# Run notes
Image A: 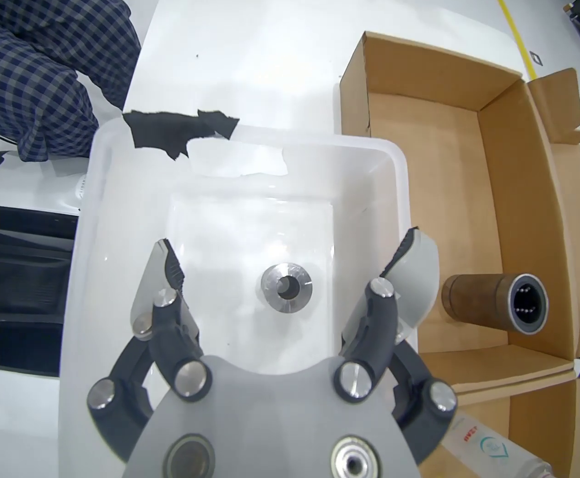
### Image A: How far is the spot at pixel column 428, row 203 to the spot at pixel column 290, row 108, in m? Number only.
0.196

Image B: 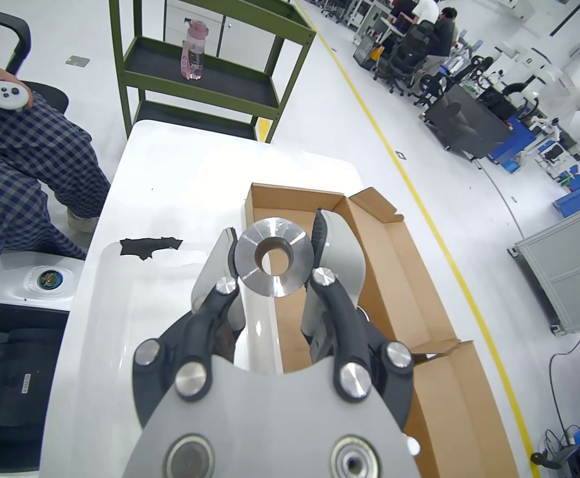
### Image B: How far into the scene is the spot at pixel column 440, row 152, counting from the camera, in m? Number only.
2.753

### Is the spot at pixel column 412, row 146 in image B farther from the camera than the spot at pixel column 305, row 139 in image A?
yes

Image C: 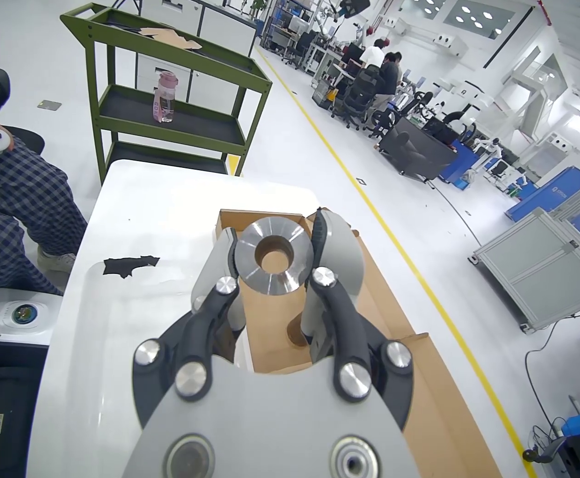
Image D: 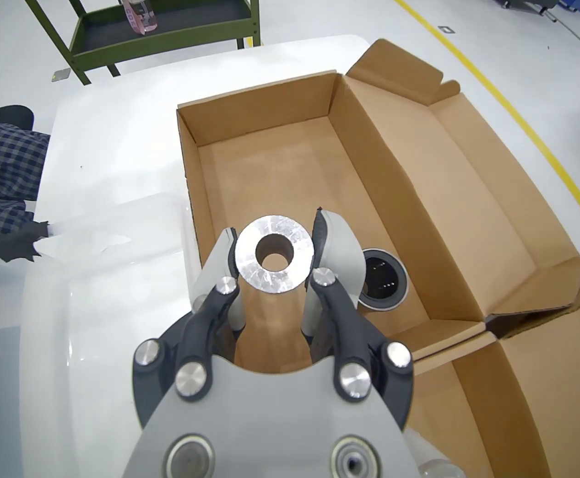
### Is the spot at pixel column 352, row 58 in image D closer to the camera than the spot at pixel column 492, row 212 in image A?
no

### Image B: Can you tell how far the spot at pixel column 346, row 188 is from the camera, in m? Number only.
0.591

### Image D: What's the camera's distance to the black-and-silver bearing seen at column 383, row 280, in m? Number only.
0.188

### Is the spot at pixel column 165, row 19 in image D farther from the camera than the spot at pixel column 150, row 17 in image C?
no

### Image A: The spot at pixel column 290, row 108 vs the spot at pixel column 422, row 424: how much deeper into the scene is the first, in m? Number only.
0.179

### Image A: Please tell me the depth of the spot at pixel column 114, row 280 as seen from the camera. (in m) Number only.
0.154

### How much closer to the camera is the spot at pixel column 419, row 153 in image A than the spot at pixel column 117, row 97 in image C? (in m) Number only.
0.671

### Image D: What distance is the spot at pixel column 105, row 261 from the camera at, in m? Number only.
0.232

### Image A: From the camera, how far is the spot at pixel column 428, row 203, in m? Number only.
0.251

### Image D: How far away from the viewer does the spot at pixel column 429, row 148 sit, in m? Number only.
0.274

